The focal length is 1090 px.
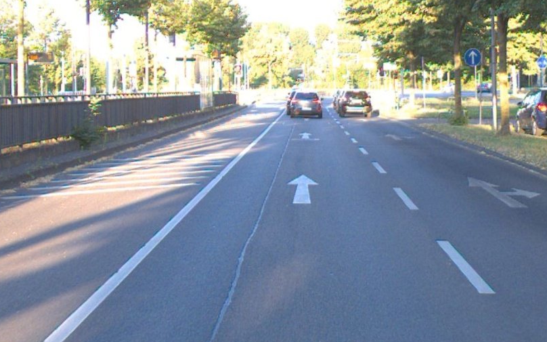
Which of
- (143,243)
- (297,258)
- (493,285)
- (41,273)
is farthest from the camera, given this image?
(143,243)

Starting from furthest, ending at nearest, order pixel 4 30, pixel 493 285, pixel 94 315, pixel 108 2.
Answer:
pixel 4 30
pixel 108 2
pixel 493 285
pixel 94 315

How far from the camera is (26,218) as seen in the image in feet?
45.8

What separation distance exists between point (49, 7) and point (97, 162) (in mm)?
50631

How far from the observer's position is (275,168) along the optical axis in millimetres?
22224

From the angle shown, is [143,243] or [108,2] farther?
[108,2]

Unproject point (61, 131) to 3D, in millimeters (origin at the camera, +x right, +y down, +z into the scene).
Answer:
(-4560, -814, 23805)

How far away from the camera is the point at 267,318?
774 centimetres

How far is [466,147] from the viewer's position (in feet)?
99.7

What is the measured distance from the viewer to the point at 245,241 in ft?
38.1

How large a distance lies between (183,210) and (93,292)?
19.2 ft

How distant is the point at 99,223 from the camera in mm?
13302

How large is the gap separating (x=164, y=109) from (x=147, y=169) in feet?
60.7

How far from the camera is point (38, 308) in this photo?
8186 mm

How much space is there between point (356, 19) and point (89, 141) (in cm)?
3873

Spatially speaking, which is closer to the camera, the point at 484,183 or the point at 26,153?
the point at 484,183

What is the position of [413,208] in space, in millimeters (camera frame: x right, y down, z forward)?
(1931, 498, 14997)

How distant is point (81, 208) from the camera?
15056 millimetres

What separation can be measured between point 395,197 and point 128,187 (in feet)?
15.1

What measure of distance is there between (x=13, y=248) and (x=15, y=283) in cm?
203

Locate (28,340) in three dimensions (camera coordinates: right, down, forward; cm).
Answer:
(-158, 104, 721)

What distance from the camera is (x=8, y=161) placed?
19.3m

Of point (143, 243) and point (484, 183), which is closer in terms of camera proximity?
point (143, 243)
